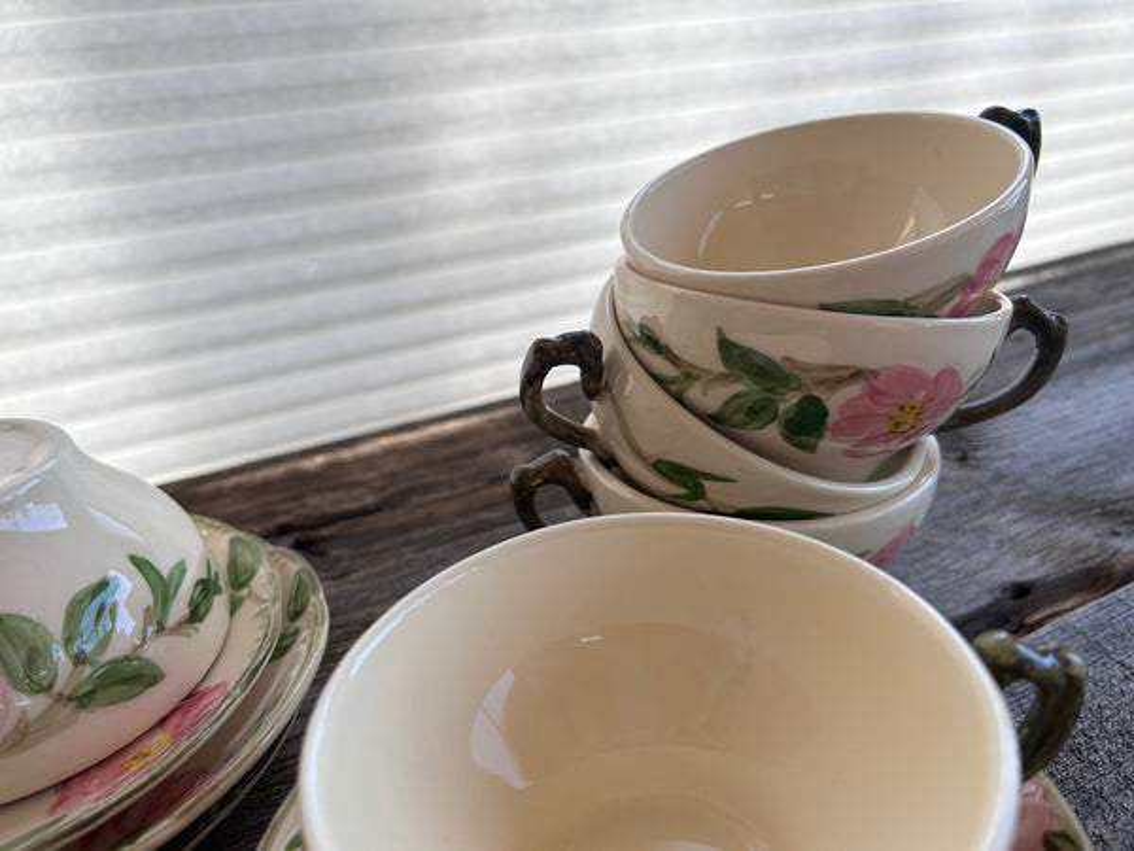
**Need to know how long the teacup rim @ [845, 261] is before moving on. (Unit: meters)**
0.102 m.

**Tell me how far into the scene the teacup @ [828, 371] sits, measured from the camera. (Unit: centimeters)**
34.6 cm.

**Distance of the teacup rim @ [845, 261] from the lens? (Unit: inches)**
13.3 in.

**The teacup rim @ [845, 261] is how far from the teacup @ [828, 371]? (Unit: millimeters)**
27 mm.

